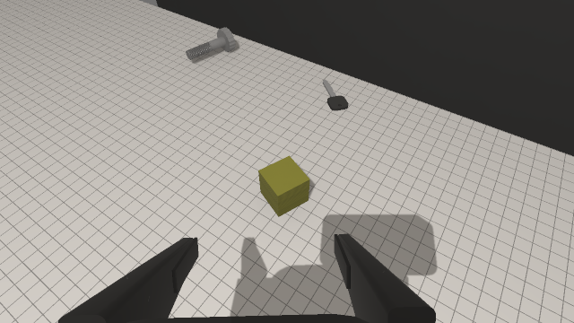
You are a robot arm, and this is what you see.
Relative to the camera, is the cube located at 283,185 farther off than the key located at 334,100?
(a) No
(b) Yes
(a) No
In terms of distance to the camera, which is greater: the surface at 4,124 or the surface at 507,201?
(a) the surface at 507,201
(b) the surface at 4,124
(b) the surface at 4,124
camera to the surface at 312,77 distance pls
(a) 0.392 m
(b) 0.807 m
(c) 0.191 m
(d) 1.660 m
(a) 0.392 m
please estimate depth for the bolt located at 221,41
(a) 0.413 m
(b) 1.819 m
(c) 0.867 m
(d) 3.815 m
(a) 0.413 m
